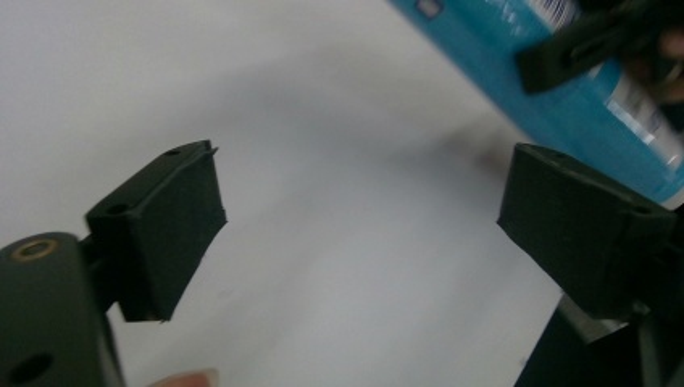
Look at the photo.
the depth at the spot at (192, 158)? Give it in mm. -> 84 mm
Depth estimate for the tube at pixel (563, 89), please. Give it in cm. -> 17.7 cm
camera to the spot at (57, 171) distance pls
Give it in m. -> 0.156 m
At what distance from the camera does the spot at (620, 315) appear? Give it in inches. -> 2.9 in
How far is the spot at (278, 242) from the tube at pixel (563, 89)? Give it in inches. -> 6.5 in
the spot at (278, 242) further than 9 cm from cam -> yes
